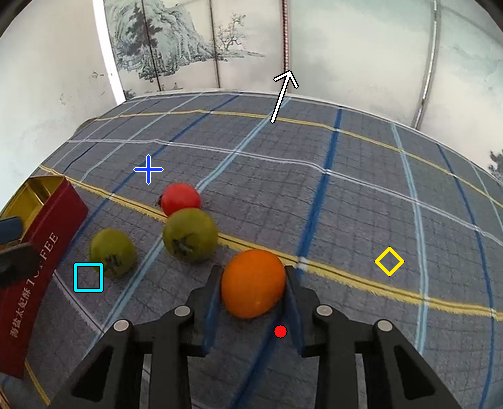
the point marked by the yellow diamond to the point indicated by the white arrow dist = 0.720 metres.
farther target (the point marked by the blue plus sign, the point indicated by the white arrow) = The point indicated by the white arrow.
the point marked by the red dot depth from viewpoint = 0.101 metres.
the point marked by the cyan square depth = 0.126 metres.
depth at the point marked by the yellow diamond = 0.124 metres.
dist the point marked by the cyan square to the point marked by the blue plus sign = 0.140 metres.
